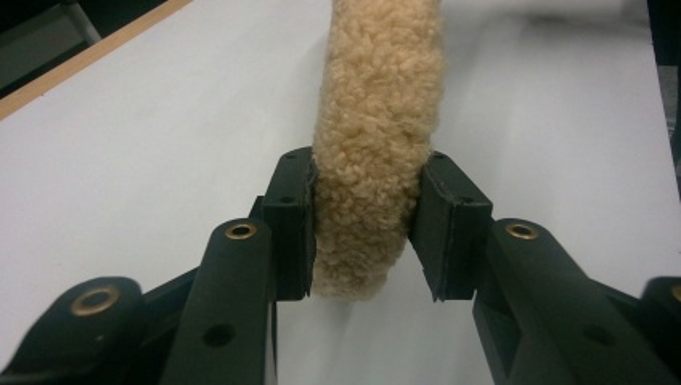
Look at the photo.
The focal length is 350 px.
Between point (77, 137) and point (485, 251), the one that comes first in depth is point (485, 251).
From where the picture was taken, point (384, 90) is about 9.6 centimeters away.
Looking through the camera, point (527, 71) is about 28.1 centimeters away.
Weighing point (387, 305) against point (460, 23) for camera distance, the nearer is point (387, 305).
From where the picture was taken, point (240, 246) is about 7.2 centimeters away.
